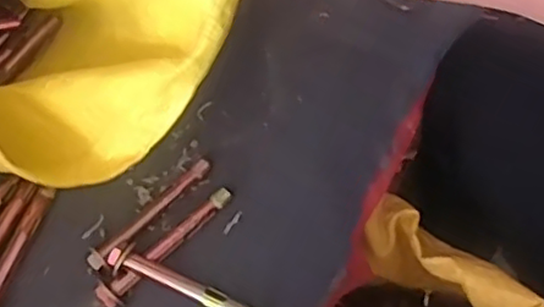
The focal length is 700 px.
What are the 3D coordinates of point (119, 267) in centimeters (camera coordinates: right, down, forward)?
(-9.5, 7.1, 44.2)

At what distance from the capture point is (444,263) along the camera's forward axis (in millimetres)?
528

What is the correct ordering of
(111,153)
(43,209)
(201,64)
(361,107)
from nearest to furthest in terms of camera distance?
(201,64)
(111,153)
(43,209)
(361,107)

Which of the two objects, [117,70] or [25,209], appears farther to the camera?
[25,209]

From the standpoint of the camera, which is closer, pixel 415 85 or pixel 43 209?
pixel 43 209

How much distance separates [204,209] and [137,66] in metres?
0.118

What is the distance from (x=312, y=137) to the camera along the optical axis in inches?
20.02

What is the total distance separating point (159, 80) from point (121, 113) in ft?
0.121

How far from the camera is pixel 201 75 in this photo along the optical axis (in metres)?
0.392

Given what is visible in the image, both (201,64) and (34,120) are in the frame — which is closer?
(201,64)

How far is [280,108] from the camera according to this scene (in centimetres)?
51.4

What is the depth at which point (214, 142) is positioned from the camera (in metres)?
0.504

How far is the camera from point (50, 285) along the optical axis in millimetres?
462

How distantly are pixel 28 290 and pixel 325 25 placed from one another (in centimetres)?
29.3

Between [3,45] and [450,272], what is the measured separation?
0.381 m

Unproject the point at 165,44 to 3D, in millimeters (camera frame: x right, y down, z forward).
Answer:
(-61, -63, 405)

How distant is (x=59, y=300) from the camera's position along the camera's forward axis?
456mm

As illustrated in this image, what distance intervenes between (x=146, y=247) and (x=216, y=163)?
76mm

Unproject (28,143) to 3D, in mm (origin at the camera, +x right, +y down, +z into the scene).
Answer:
(-153, -6, 445)

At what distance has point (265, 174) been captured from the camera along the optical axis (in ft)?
1.603

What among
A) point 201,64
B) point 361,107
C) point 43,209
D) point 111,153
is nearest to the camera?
point 201,64

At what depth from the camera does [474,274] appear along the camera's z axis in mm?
517

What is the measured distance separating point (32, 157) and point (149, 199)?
0.274 ft
